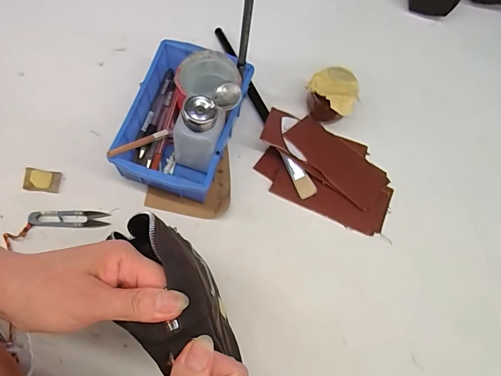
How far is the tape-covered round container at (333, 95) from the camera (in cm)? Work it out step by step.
Endpoints: (333, 66), (333, 122)
Real span ≈ 7.8 cm
Span in pixels = 122 − 66 = 56 px
Focal length ≈ 360 px
Depth = focal length × real span / span in pixels = 360 × 7.8 / 56 = 50.1 cm
